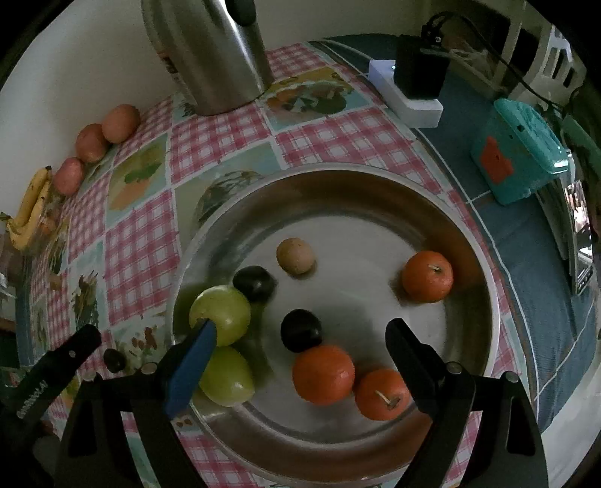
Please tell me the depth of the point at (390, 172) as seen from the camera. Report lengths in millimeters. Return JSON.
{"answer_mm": 149}
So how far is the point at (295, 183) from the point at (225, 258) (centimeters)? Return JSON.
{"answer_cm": 7.7}
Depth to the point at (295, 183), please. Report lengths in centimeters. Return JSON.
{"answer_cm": 16.2}
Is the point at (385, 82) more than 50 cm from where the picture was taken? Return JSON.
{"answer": false}
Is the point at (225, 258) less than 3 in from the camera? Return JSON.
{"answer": false}
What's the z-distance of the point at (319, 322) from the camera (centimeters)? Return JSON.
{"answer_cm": 14.5}
